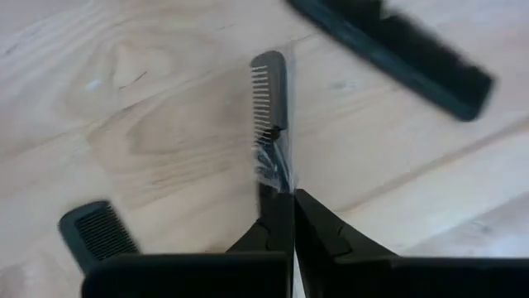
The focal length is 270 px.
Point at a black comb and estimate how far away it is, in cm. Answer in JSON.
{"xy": [384, 37], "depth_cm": 14.2}
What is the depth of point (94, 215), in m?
0.14
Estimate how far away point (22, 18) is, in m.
0.12
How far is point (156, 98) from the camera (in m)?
0.13
